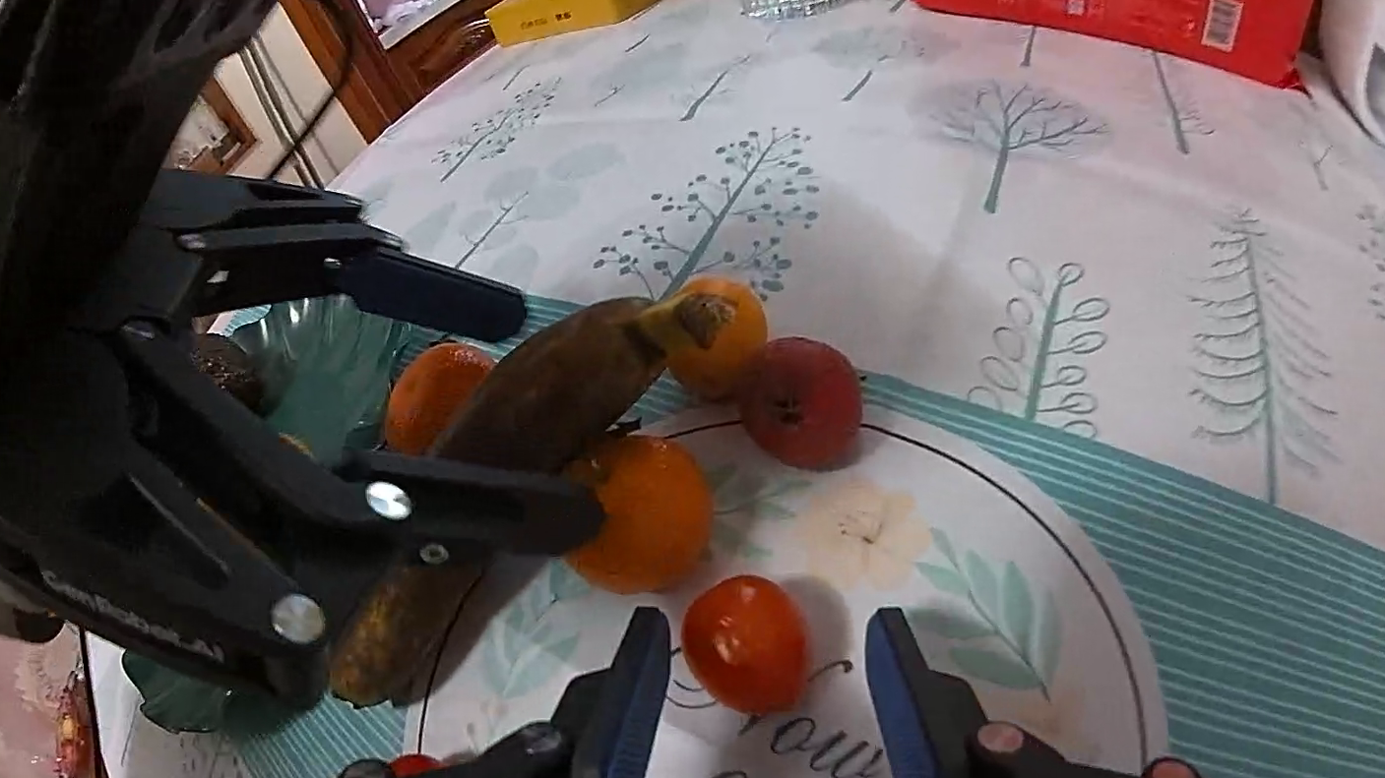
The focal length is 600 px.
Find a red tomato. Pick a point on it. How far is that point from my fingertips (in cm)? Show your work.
Where the fingertips would meet: at (772, 631), depth ≈ 12.9 cm
Red tomato: at (745, 634), depth ≈ 12.3 cm
Ahead = object depth − fingertip depth = 12.3 − 12.9 = -0.6 cm
Right of the fingertips ≈ -0.6 cm
Down from the fingertips ≈ -0.1 cm
Total distance = √(ahead² + right² + down²) = √((-0.6)² + (-0.6)² + (-0.1)²) = 0.9 cm
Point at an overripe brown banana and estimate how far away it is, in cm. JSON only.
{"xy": [576, 378], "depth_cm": 12.8}
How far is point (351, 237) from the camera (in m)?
0.120
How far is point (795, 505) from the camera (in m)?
0.158
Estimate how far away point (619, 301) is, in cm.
13.0
